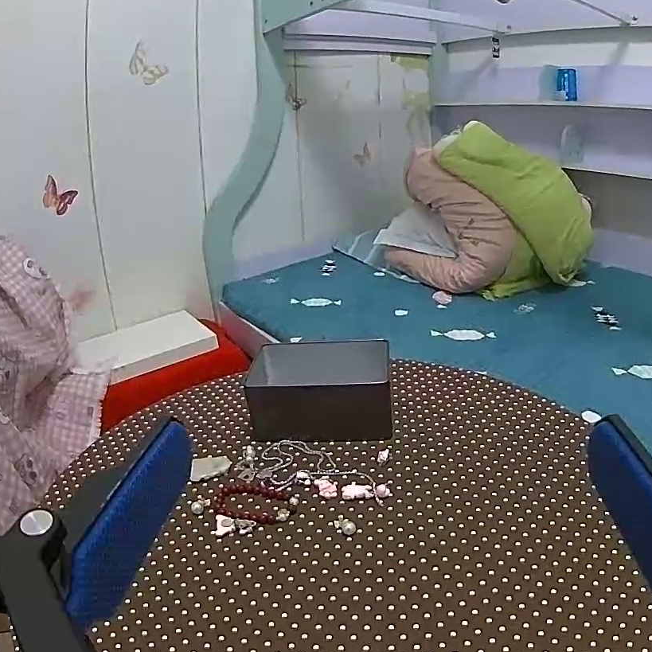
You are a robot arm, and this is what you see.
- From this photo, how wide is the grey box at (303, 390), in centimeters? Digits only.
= 14.1
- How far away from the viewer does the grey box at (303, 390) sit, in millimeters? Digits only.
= 457
